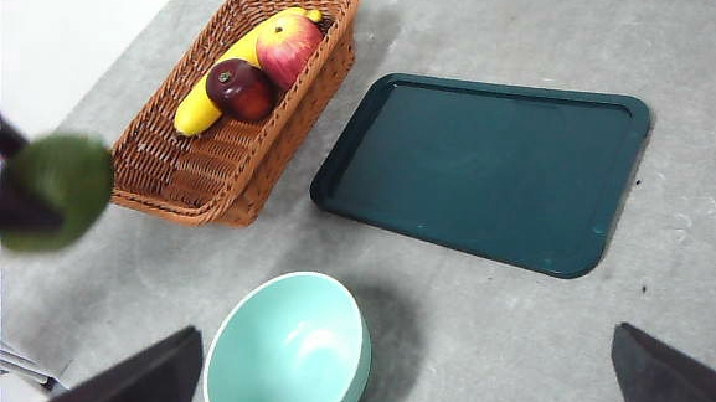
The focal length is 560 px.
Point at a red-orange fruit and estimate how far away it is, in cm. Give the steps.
Location: (287, 47)
Edge pixels: (266, 71), (308, 18)
Span in pixels = sqrt((308 - 266)^2 + (71 - 18)^2) = 68 px
Physical span ≈ 6.8 cm
Depth = focal length * physical span / span in pixels = 560 * 6.8 / 68 = 56.0 cm
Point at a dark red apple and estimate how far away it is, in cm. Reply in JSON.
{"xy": [240, 87], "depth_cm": 54.8}
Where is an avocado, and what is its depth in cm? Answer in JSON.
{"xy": [53, 191], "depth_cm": 28.4}
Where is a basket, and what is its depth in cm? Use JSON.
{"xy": [187, 166], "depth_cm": 59.8}
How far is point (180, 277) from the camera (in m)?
0.527
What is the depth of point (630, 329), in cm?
11.7
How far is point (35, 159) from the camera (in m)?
0.288
